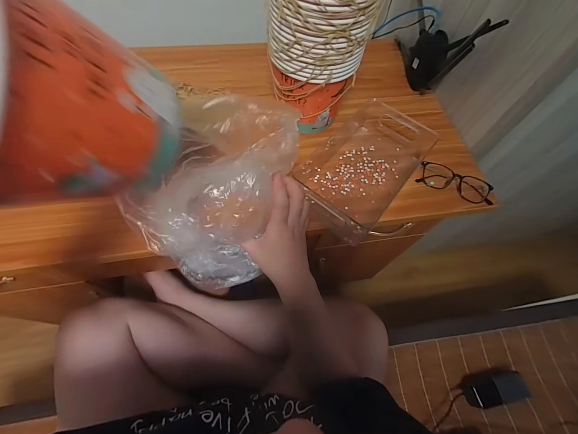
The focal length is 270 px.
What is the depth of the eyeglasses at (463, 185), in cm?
51.6
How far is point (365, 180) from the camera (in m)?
0.480
